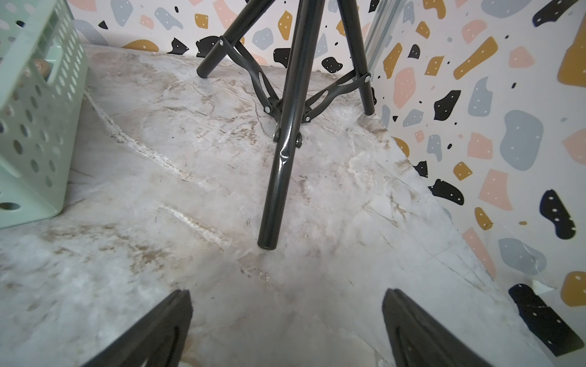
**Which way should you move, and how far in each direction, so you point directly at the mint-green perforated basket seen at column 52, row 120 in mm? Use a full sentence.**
The end effector points straight at the mint-green perforated basket after shifting 189 millimeters left and 56 millimeters up.

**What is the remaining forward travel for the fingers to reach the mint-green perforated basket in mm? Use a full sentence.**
The along-axis distance from the fingertips to the mint-green perforated basket works out to 101 millimeters.

